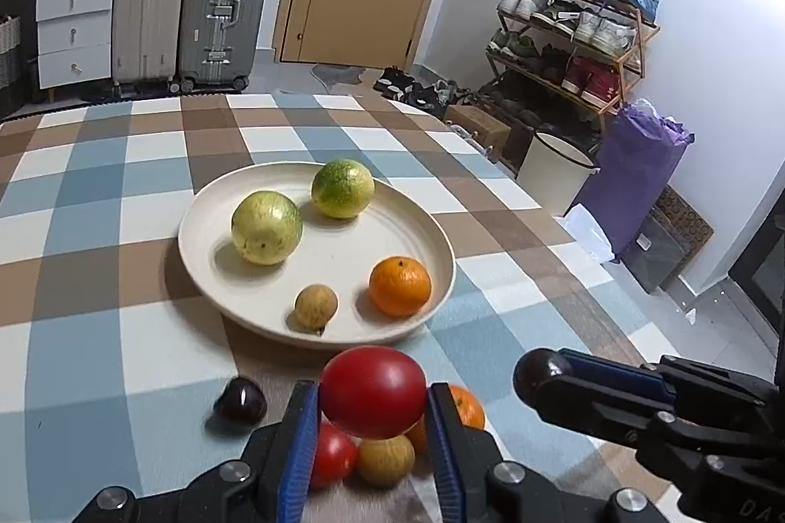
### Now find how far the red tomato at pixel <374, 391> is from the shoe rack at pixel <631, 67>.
173.1 cm

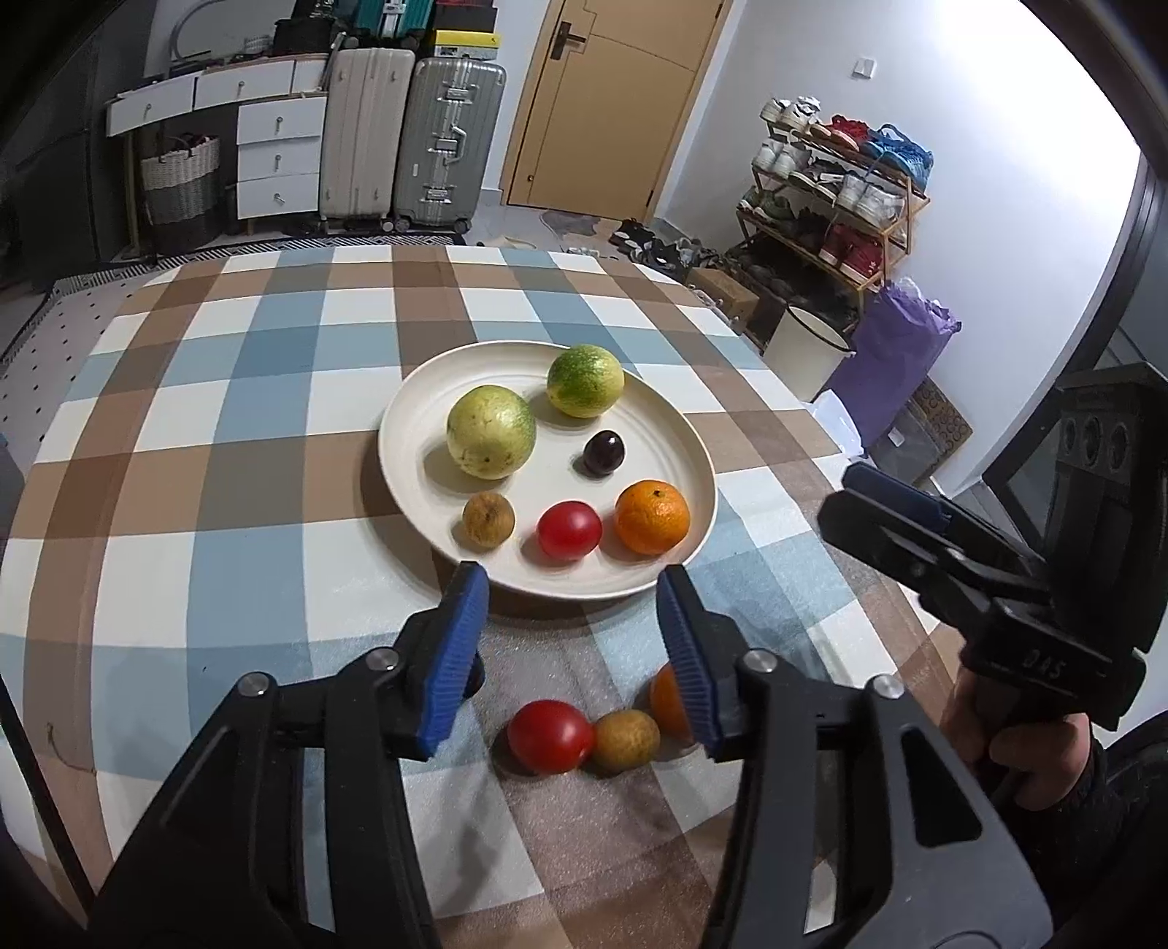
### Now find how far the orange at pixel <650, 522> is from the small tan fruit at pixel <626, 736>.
10.5 cm

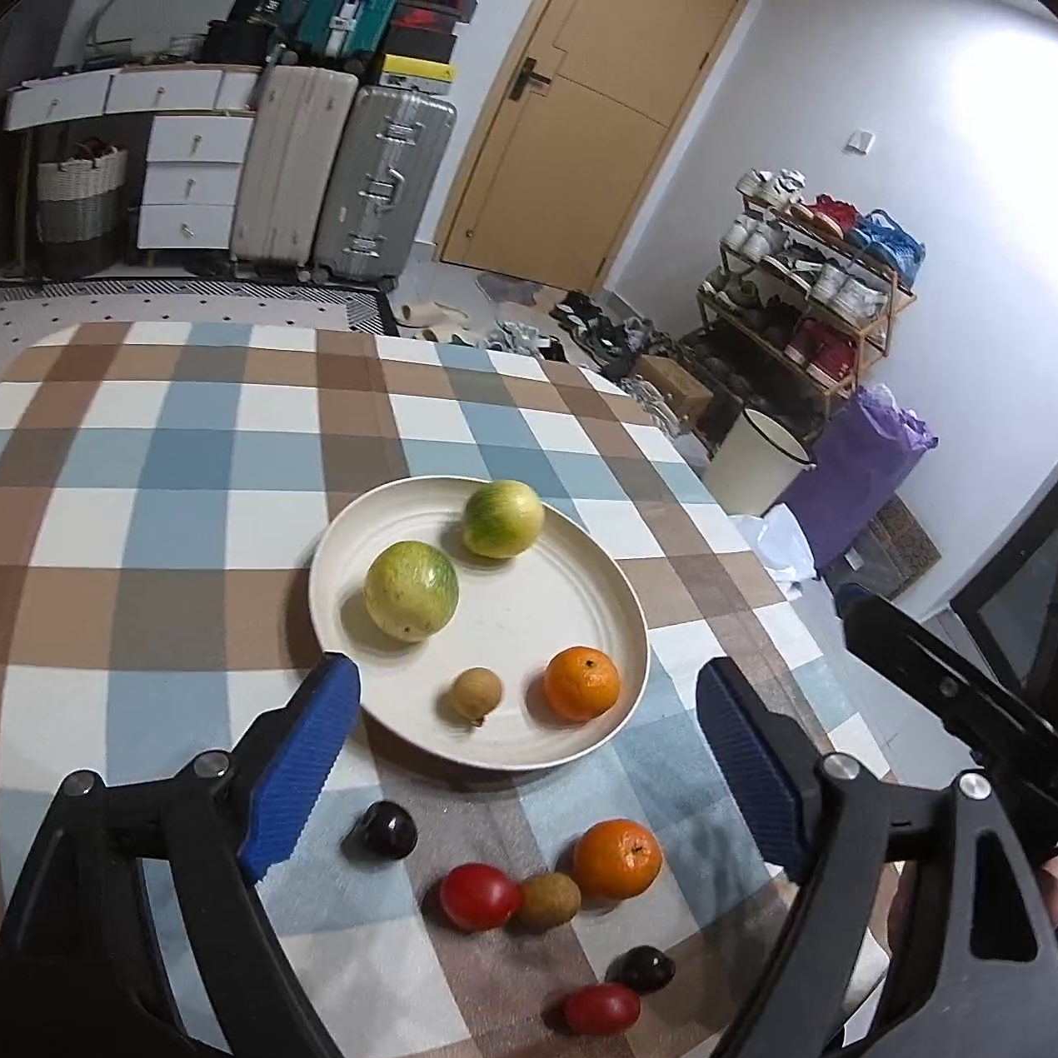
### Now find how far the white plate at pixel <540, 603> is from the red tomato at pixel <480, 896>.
18.9 cm

